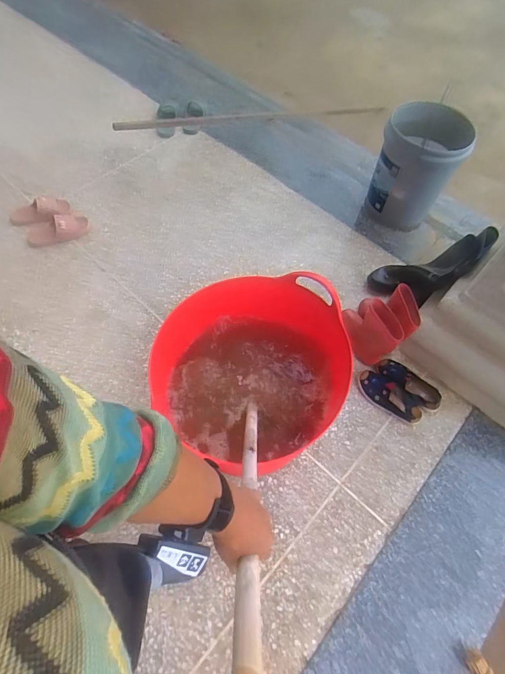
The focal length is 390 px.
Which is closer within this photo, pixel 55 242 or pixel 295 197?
pixel 55 242

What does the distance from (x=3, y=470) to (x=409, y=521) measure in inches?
46.27

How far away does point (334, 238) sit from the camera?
1.665m

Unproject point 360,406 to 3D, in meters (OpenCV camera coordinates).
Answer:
(0.352, 0.226, 1.264)

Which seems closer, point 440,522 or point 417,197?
point 440,522

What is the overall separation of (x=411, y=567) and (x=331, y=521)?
23.6 centimetres

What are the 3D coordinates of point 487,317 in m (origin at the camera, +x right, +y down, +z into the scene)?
(0.670, -0.055, 1.108)

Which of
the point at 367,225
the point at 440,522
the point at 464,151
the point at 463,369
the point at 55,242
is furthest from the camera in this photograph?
the point at 367,225

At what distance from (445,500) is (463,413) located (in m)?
0.299

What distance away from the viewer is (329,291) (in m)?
0.965

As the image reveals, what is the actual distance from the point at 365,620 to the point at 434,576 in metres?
0.224

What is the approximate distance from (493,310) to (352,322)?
435mm

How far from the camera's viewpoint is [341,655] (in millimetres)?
944

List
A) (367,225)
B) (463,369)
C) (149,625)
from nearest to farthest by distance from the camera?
1. (149,625)
2. (463,369)
3. (367,225)

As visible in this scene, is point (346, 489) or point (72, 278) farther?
point (72, 278)

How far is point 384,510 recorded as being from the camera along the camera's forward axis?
110.8cm

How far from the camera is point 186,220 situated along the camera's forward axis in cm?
166.6

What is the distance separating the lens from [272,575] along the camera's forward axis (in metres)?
1.022

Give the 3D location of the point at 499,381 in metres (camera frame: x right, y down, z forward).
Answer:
(0.764, 0.137, 1.199)

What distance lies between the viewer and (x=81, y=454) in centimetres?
21.9

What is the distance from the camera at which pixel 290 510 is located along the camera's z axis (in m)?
1.102

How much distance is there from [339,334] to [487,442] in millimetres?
659

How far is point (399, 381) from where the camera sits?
1261 millimetres
